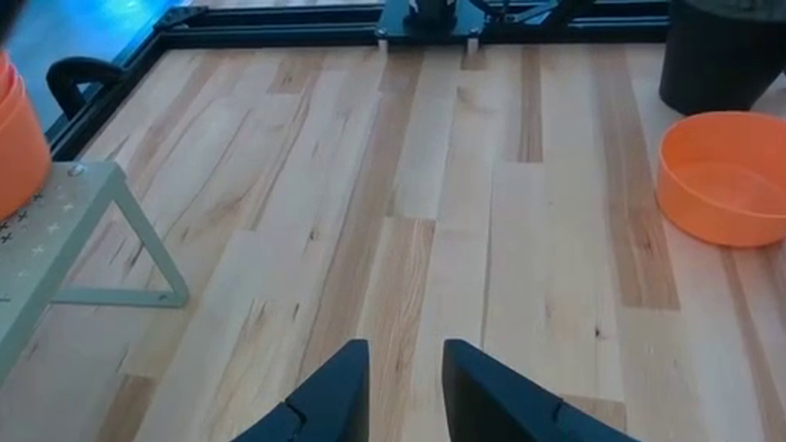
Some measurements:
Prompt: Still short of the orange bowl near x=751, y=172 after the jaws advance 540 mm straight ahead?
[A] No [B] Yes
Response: [A]

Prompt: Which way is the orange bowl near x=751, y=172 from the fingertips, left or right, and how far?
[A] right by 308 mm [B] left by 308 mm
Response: [A]

